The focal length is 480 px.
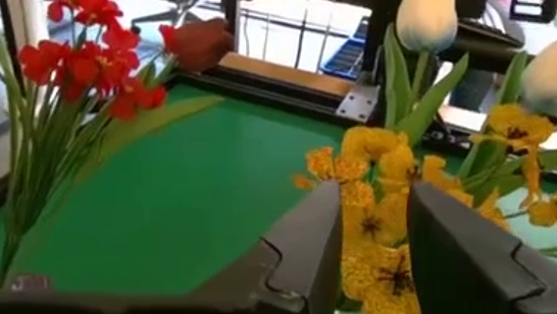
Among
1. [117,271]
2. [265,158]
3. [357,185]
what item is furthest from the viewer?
[265,158]

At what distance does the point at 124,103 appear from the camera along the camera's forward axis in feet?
1.101

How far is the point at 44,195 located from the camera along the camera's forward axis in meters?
0.353

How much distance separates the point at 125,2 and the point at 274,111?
9.821 ft

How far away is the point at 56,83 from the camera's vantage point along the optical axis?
0.328m

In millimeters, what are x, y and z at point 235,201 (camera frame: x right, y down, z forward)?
(-50, 51, 577)

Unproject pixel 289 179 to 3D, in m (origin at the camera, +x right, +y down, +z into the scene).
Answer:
(0.016, 0.028, 0.623)

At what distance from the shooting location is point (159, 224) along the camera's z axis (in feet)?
1.761

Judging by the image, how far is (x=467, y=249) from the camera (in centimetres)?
6.9

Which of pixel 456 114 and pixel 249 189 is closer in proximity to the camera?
pixel 249 189

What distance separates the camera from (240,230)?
21.20 inches

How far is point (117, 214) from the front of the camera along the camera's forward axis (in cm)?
54.4

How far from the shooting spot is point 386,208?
0.596 feet

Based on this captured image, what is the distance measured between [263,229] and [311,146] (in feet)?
0.617

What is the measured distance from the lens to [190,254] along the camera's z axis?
50.4cm

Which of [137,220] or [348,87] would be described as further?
[348,87]

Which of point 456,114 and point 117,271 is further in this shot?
point 456,114

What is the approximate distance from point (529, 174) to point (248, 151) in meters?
0.484

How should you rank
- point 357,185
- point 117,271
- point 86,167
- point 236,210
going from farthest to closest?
point 236,210
point 117,271
point 86,167
point 357,185

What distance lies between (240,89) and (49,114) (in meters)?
0.478

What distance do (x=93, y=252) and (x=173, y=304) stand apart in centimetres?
49.8

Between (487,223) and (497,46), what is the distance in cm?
97.3

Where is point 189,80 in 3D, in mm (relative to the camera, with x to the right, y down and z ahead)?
(-148, -130, 813)
